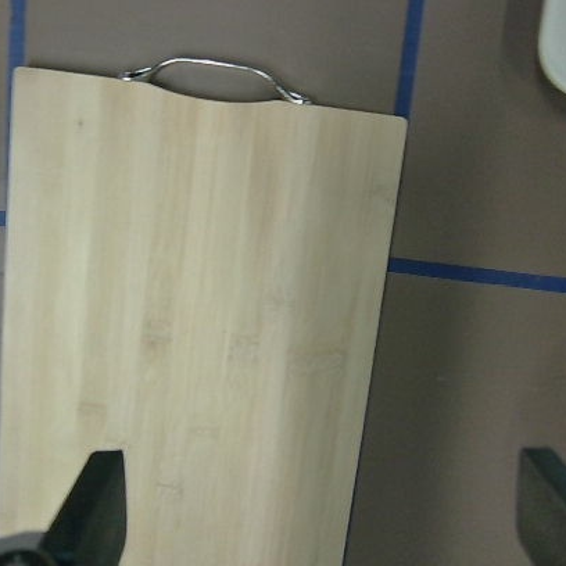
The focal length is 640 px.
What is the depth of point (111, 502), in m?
0.135
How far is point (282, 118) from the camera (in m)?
0.399
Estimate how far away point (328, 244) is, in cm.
41.1
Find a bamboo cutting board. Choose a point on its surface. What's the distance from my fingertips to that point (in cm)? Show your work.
Where the fingertips would meet: pixel (315, 466), depth ≈ 16.0 cm
Bamboo cutting board: pixel (199, 243), depth ≈ 41.3 cm
Ahead = object depth − fingertip depth = 41.3 − 16.0 = 25.3 cm
Right of the fingertips ≈ -5.5 cm
Down from the fingertips ≈ -5.2 cm
Total distance = √(ahead² + right² + down²) = √(25.3² + (-5.5)² + (-5.2)²) = 26.4 cm
